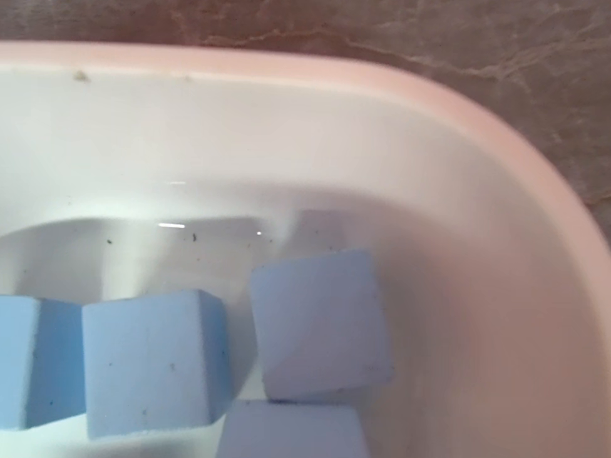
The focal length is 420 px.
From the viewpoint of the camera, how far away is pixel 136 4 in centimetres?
15.7

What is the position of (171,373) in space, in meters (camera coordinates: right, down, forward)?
(-0.031, 0.032, 0.094)

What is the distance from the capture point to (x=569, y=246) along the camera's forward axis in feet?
0.22

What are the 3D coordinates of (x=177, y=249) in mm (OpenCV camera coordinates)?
(-41, 6, 131)

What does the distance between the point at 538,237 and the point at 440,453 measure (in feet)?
0.25

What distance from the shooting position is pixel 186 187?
0.11m

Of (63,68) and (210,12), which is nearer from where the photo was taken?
(63,68)

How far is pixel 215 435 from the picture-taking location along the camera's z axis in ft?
0.39

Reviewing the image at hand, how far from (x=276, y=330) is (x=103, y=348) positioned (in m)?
0.04

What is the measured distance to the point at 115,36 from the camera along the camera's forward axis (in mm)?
154

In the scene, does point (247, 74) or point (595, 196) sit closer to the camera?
point (247, 74)

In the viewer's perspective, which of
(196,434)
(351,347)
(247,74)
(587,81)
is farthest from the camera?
(587,81)

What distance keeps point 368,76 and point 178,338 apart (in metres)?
0.07

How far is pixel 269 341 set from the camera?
96 mm

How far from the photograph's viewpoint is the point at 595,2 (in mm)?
154

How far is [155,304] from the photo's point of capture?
0.321 feet

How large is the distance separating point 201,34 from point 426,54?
0.08 meters

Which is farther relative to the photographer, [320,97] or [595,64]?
[595,64]

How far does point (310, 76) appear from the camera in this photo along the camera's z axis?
0.247 ft

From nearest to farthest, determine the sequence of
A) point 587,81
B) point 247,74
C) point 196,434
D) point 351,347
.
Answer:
point 247,74 → point 351,347 → point 196,434 → point 587,81

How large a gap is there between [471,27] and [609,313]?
0.12m

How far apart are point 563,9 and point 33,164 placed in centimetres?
17.1

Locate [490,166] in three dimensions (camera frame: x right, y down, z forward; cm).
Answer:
(3.0, -0.9, 7.3)
